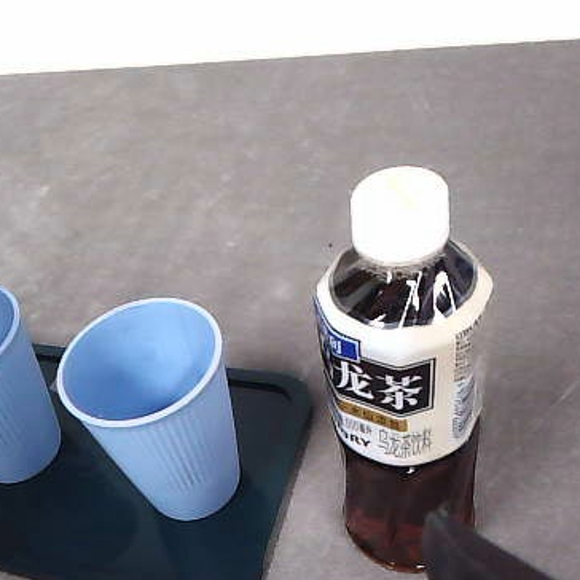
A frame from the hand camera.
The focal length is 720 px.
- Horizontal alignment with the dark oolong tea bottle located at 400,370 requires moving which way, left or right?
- Pretty sure it's right.
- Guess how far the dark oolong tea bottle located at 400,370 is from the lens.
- Roughly 9.7in.
